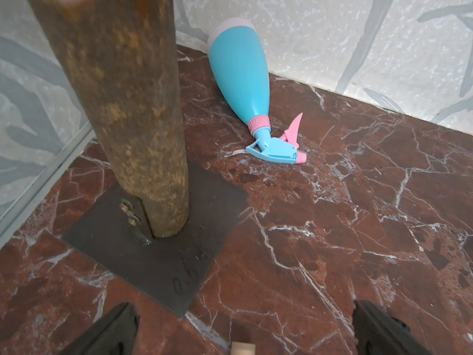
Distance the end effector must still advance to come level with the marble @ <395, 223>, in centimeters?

Only counting the approach direction, the marble @ <395, 223> is forward of the fingertip plane by 18 centimeters.

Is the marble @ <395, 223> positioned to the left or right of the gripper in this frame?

Horizontally, the marble @ <395, 223> is offset from the gripper to the right.

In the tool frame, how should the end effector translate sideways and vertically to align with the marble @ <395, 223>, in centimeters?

To center the marble @ <395, 223> on the tool axis, the gripper moves 20 centimeters right and 9 centimeters down.

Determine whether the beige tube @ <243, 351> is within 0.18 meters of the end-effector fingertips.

yes

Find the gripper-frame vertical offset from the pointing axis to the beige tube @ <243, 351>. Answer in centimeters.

In the gripper's own frame, the vertical correction needed to align with the beige tube @ <243, 351> is 11 centimeters down.

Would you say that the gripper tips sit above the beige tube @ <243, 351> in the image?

Yes.

